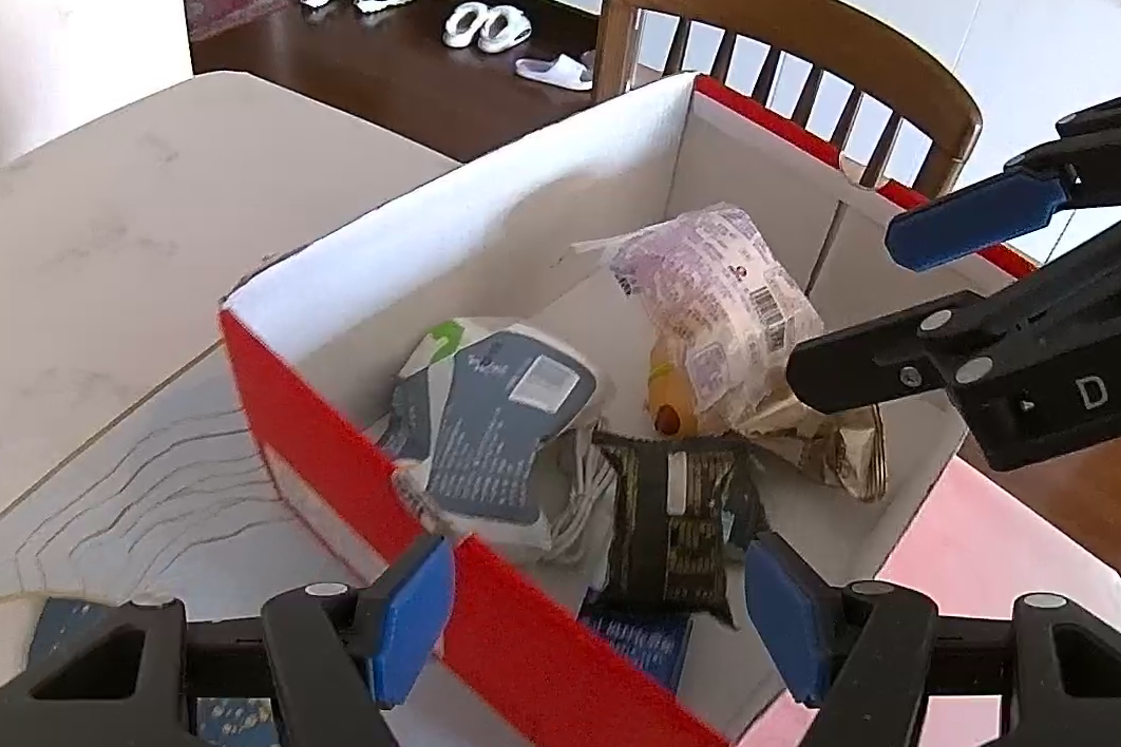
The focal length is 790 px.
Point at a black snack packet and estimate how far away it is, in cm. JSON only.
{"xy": [676, 489], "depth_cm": 27.5}
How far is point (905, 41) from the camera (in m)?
0.722
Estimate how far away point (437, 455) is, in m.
0.303
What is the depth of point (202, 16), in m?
2.224
